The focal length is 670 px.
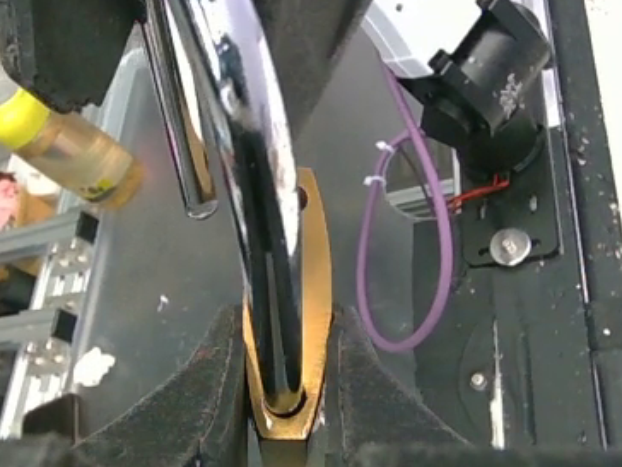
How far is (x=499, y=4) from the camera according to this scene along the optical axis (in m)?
0.409

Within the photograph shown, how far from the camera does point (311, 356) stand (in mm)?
114

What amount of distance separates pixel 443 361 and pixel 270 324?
407 mm

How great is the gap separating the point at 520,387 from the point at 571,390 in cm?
3.3

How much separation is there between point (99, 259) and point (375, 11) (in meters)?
0.459

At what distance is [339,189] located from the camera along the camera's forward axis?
1.973ft

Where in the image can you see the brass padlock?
(293, 313)

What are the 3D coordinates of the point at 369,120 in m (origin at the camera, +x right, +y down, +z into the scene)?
(0.054, -0.104, 0.618)

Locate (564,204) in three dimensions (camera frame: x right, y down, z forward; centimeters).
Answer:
(18.5, -2.1, 48.4)

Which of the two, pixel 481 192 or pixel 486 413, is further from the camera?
pixel 481 192

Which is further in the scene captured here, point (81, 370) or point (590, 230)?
point (81, 370)

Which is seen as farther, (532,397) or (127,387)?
(127,387)

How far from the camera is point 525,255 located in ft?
1.571

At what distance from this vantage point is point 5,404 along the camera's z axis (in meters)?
0.710

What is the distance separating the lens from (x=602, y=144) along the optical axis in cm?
49.6

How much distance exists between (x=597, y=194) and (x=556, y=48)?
0.144 m

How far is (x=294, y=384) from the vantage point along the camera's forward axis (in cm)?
10.8

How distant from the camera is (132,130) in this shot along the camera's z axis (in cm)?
81.0
